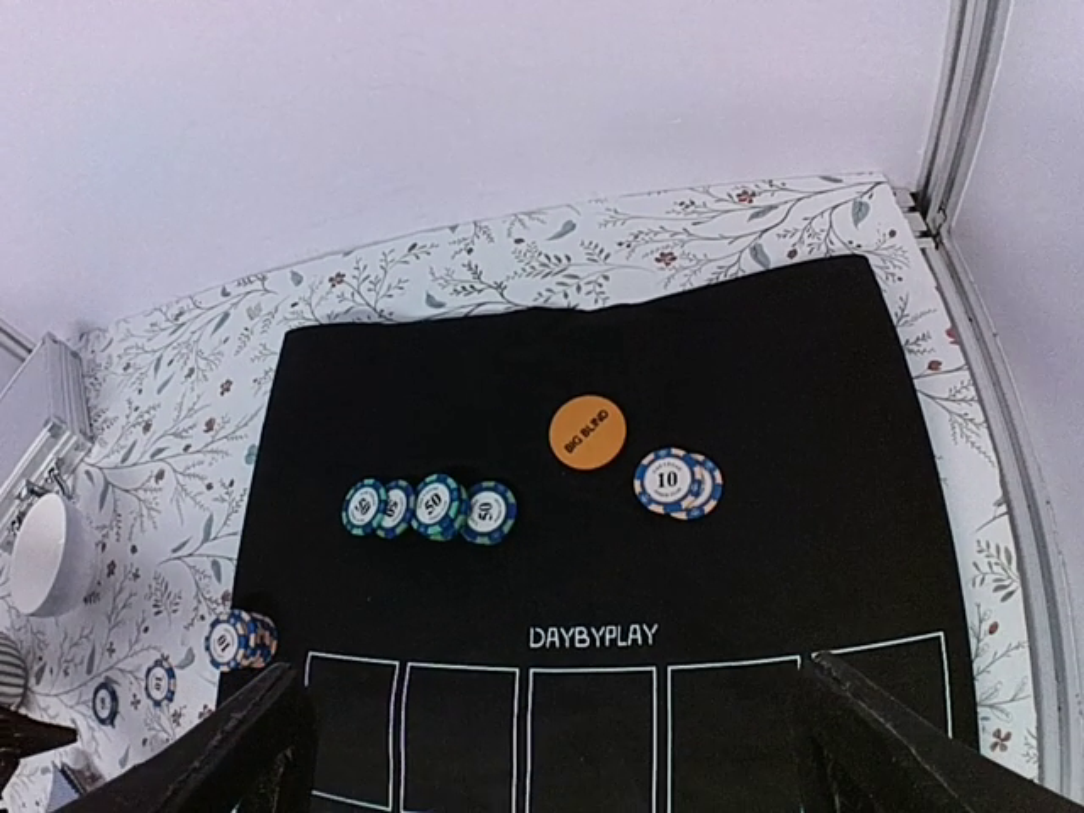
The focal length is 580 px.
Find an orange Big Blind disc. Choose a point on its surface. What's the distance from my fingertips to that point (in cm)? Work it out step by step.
Where the fingertips would meet: at (552, 699), depth ≈ 9.3 cm
Orange Big Blind disc: at (588, 427), depth ≈ 35.9 cm
Ahead = object depth - fingertip depth = 35.9 - 9.3 = 26.6 cm
Right of the fingertips ≈ 2.5 cm
Down from the fingertips ≈ -3.7 cm
Distance = √(ahead² + right² + down²) = √(26.6² + 2.5² + (-3.7)²) = 27.0 cm
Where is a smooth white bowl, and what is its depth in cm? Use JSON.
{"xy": [61, 591], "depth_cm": 36.2}
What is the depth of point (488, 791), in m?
0.269
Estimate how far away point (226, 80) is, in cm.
34.9
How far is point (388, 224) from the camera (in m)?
0.493
